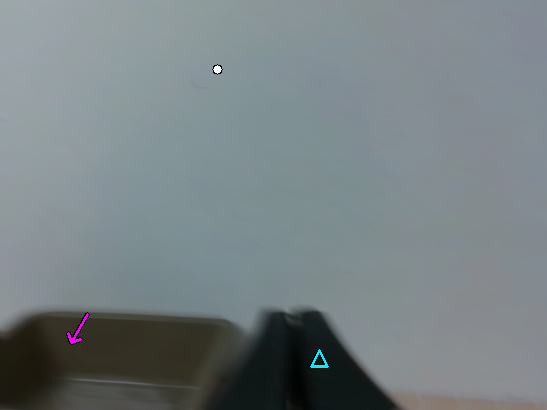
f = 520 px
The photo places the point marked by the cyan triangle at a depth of 9.1 centimetres.
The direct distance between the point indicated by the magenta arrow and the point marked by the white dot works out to 42.6 centimetres.
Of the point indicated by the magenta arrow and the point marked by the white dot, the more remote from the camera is the point indicated by the magenta arrow.
